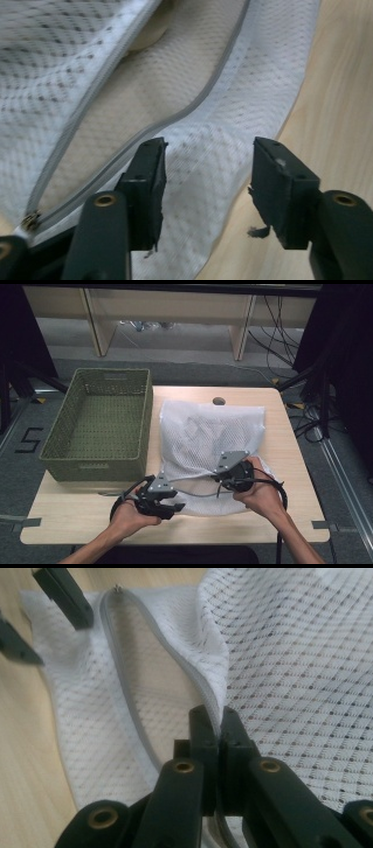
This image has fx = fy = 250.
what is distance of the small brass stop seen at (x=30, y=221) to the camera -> 4.7in
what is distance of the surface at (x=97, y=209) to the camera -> 2.5in
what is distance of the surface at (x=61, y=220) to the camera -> 4.4in
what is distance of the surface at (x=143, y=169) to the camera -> 3.0in
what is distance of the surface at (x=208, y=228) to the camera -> 5.3in
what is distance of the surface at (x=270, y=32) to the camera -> 8.5in
